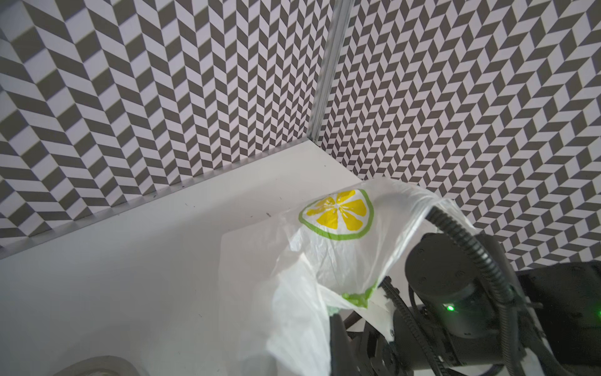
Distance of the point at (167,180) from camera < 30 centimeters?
no
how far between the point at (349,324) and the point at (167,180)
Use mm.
approximately 435 millimeters
